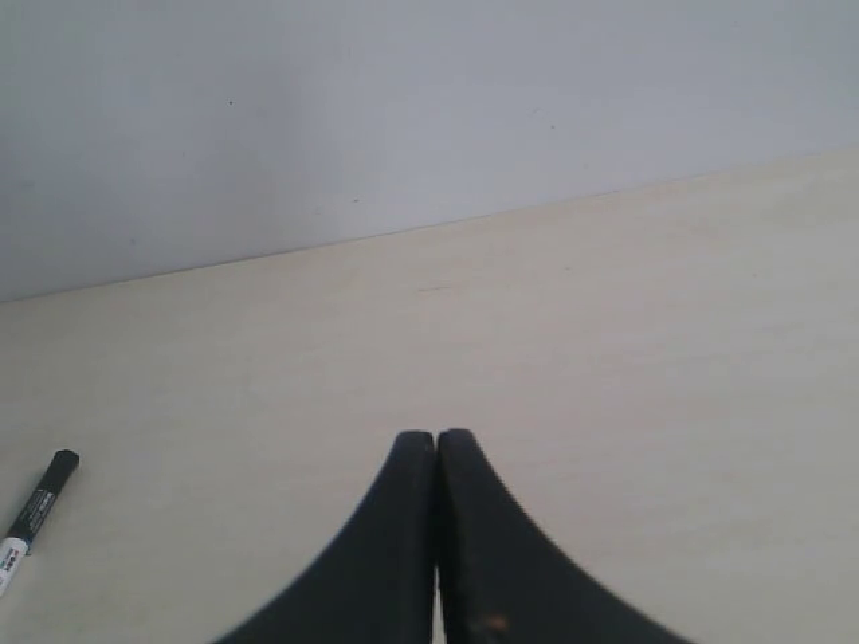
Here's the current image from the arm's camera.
Input: Sideways and up-down adjustment to point the claw at the marker?
Output: Left by 23.4 cm, down by 19.1 cm.
Input: How much approach distance remains between the fingertips and the marker?
Output: 21.6 cm.
